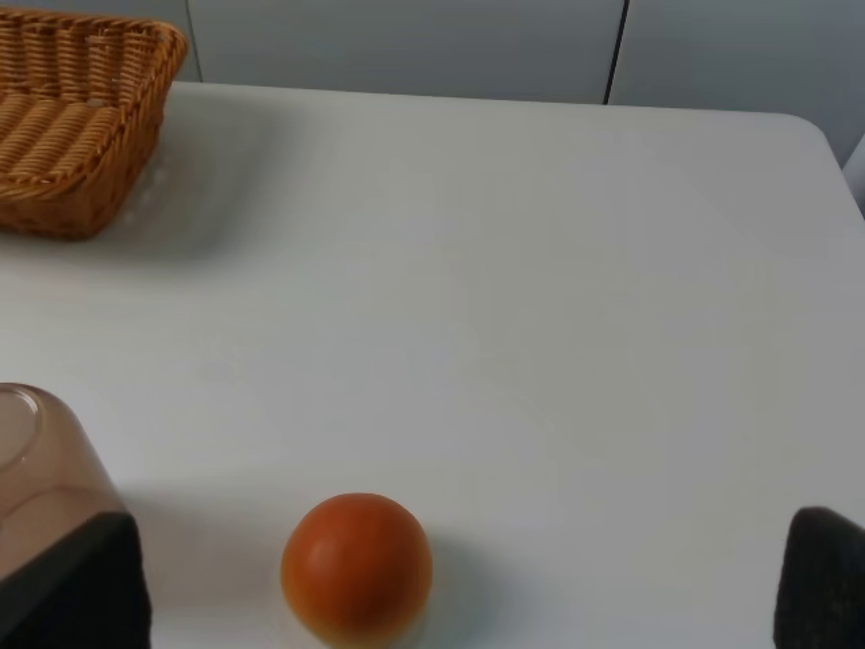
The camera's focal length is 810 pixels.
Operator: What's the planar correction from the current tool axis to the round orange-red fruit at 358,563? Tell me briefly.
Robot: Adjust 0.033 m left and 0.140 m down.
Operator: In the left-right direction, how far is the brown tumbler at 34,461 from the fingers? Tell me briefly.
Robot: It's 0.157 m left.
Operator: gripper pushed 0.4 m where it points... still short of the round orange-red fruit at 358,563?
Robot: no
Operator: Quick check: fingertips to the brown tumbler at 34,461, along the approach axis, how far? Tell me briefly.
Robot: Around 0.176 m to go.
